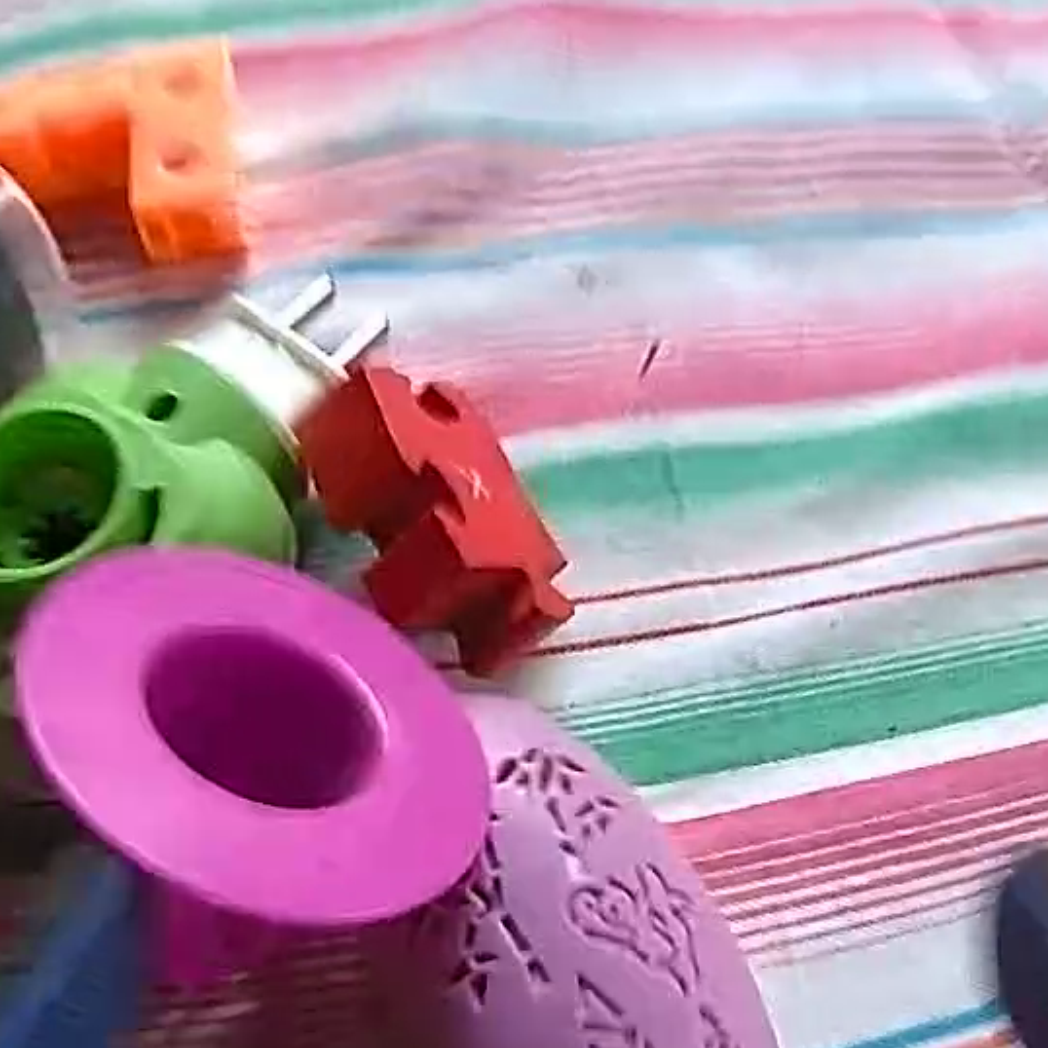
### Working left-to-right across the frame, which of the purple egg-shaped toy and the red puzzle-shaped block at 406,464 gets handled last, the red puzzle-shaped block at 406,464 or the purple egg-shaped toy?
the purple egg-shaped toy

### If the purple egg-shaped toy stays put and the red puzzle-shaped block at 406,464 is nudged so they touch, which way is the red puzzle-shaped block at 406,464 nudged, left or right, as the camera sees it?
right

